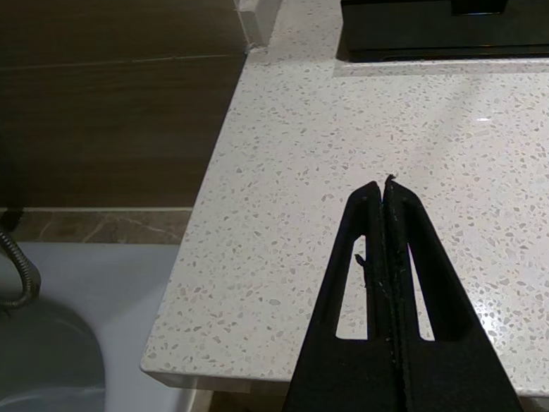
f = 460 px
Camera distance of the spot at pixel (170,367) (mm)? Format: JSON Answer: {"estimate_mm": 282}
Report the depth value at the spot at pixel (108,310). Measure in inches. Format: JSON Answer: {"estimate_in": 23.2}
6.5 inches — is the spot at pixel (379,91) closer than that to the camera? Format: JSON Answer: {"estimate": false}
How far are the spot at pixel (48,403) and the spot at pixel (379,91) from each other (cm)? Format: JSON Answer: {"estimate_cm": 90.3}
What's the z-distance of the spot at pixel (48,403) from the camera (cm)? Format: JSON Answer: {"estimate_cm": 94.1}
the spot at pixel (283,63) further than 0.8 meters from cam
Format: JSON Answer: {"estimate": false}
